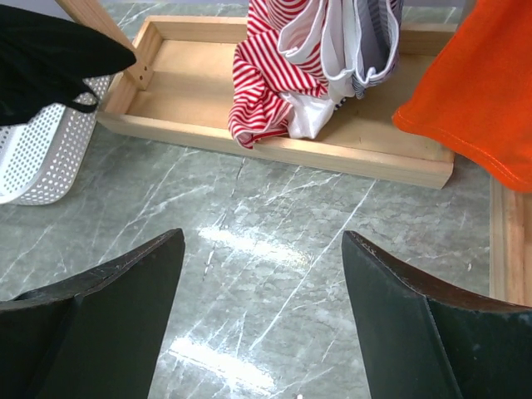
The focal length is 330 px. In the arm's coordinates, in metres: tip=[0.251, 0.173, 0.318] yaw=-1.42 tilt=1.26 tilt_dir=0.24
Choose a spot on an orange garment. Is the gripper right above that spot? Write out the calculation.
Orange garment: pixel (470, 103)
Spot straight below the gripper: (329, 296)
Gap right in the image ≈ 0.142 m
Gap up in the image ≈ 0.133 m
Image right, in the arm's axes = (cos(yaw), sin(yaw)) = (cos(-1.42), sin(-1.42)) = (0.150, -0.989)
Image up, in the arm's axes = (-sin(yaw), cos(yaw)) = (0.989, 0.150)
Move = gap right × image right + gap up × image up = 0.142 × (0.150, -0.989) + 0.133 × (0.989, 0.150) = (0.153, -0.120) m
New position = tip + move = (0.251, 0.173) + (0.153, -0.120) = (0.404, 0.053) m
Distance to move = √(0.153² + (-0.120)²) = 0.194 m
Lined up (within 0.02 m)? 0.194 ≥ 0.02, so no
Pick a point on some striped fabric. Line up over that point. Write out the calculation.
Striped fabric: pixel (263, 74)
Spot straight below the gripper: (329, 296)
Gap right in the image ≈ -0.066 m
Gap up in the image ≈ 0.290 m
Image right, in the arm's axes = (cos(yaw), sin(yaw)) = (cos(-1.42), sin(-1.42)) = (0.150, -0.989)
Image up, in the arm's axes = (-sin(yaw), cos(yaw)) = (0.989, 0.150)
Move = gap right × image right + gap up × image up = -0.066 × (0.150, -0.989) + 0.290 × (0.989, 0.150) = (0.277, 0.109) m
New position = tip + move = (0.251, 0.173) + (0.277, 0.109) = (0.528, 0.282) m
Distance to move = √(0.277² + 0.109²) = 0.298 m
Already lined up (within 0.02 m)? 0.298 ≥ 0.02, so no
